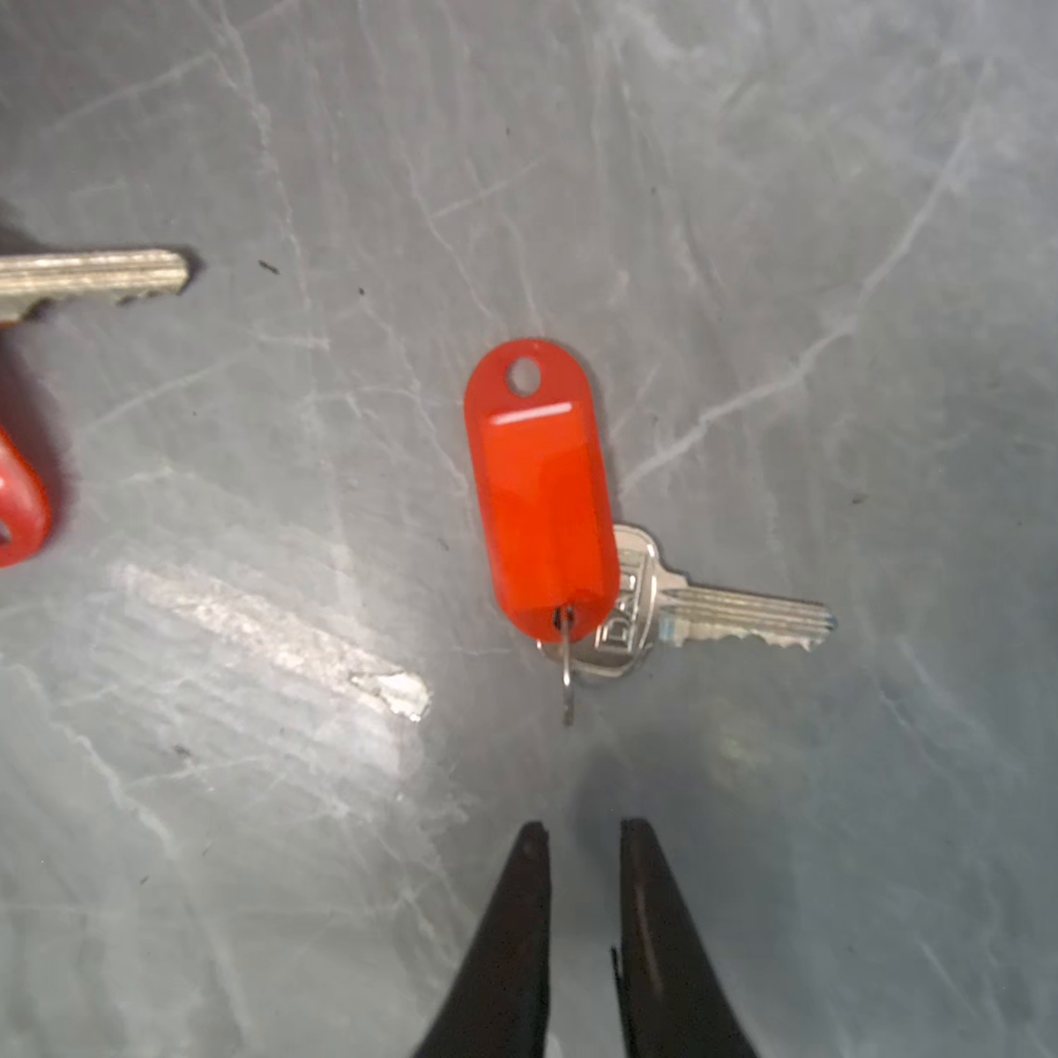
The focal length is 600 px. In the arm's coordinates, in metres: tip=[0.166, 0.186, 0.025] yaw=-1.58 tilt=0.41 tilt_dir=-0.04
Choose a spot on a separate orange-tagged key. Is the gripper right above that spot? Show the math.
Separate orange-tagged key: at (542, 487)
Going straight down, the gripper lands at: (575, 802)
Error right in the picture ≈ -0.005 m
Error up in the picture ≈ 0.053 m
Picture right, in the arm's axes = (cos(yaw), sin(yaw)) = (cos(-1.58), sin(-1.58)) = (-0.009, -1.000)
Picture up, in the arm's axes = (-sin(yaw), cos(yaw)) = (1.000, -0.009)
Move = error right × picture right + error up × picture up = -0.005 × (-0.009, -1.000) + 0.053 × (1.000, -0.009) = (0.053, 0.005) m
Target = tip + move = (0.166, 0.186) + (0.053, 0.005) = (0.219, 0.191) m
Distance to move = √(0.053² + 0.005²) = 0.053 m
Lined up (within 0.02 m)? 0.053 ≥ 0.02, so no
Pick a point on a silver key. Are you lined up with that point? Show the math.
Silver key: at (666, 611)
Going straight down, the gripper lands at: (575, 802)
Error right in the picture ≈ 0.016 m
Error up in the picture ≈ 0.032 m
Picture right, in the arm's axes = (cos(yaw), sin(yaw)) = (cos(-1.58), sin(-1.58)) = (-0.009, -1.000)
Picture up, in the arm's axes = (-sin(yaw), cos(yaw)) = (1.000, -0.009)
Move = error right × picture right + error up × picture up = 0.016 × (-0.009, -1.000) + 0.032 × (1.000, -0.009) = (0.032, -0.016) m
Target = tip + move = (0.166, 0.186) + (0.032, -0.016) = (0.198, 0.170) m
Distance to move = √(0.032² + (-0.016)²) = 0.036 m
Lined up (within 0.02 m)? 0.036 ≥ 0.02, so no
